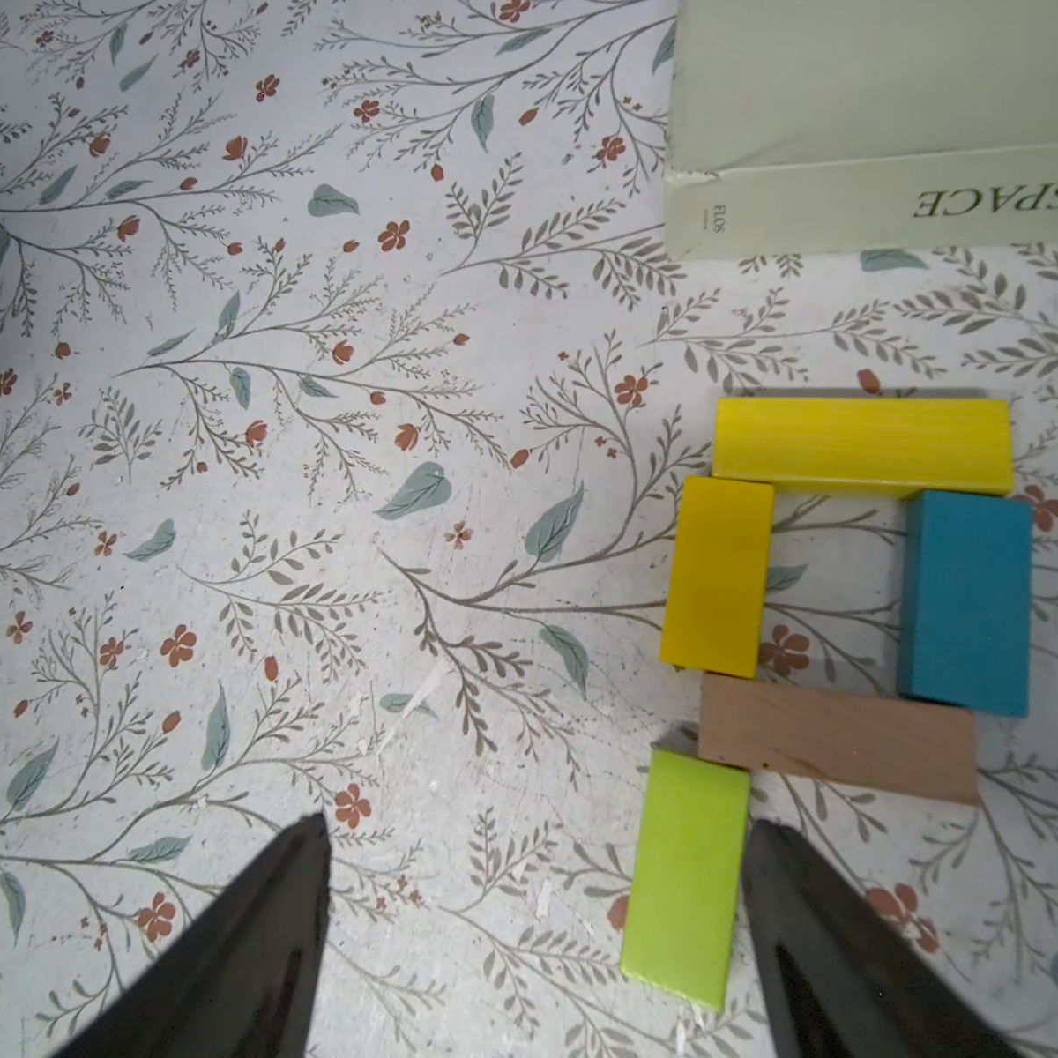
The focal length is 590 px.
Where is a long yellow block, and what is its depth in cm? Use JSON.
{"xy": [861, 446], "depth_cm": 19.7}
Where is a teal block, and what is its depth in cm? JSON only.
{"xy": [965, 600], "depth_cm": 17.8}
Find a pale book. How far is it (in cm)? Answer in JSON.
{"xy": [1005, 84], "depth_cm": 18.9}
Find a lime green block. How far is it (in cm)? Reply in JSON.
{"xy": [686, 880], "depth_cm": 17.5}
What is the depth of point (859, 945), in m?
0.07
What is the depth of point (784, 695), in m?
0.18
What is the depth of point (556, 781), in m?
0.20
